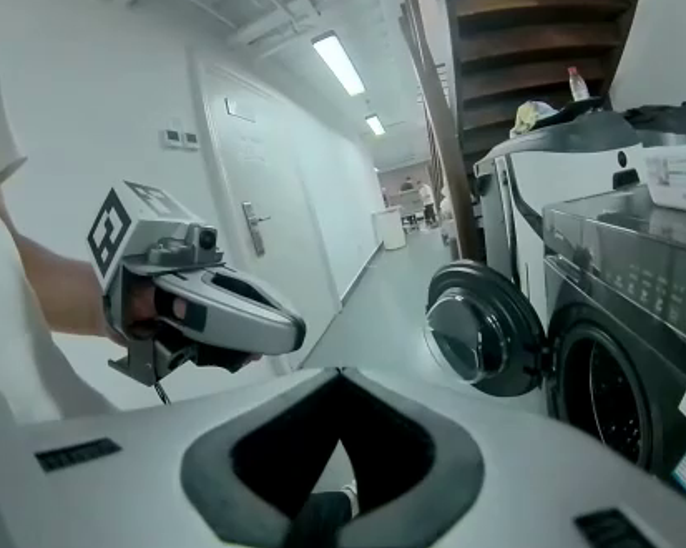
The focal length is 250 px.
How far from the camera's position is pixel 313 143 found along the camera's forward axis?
2.501 meters

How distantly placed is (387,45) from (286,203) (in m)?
2.155

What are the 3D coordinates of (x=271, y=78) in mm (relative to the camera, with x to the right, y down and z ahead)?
(-645, -1724, 1808)

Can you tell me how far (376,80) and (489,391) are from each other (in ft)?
11.872

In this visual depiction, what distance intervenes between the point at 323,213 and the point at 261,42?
5.386ft

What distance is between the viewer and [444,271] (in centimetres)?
80.0

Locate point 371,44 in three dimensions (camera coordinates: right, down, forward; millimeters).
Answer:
(296, -2402, 2009)

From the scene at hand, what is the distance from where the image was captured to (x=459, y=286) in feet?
2.436

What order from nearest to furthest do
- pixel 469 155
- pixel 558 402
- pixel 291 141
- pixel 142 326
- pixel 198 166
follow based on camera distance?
pixel 142 326 < pixel 558 402 < pixel 198 166 < pixel 469 155 < pixel 291 141

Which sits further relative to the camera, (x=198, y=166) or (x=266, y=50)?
(x=266, y=50)

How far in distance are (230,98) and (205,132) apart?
0.418 m

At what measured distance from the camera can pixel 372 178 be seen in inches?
165.46

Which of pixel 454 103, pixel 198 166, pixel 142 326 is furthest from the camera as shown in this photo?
pixel 454 103

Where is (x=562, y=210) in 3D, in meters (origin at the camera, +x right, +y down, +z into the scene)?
(0.458, -0.125, 0.413)

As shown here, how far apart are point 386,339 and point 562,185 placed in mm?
1461

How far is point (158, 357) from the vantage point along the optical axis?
0.166 m

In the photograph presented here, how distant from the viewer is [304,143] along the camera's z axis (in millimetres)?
2312

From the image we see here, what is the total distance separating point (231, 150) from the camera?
1.320 meters

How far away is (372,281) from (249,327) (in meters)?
2.933

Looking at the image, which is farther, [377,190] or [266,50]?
[377,190]

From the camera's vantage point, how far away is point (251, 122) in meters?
1.528

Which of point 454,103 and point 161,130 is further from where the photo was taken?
point 454,103

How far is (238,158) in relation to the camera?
1.379m
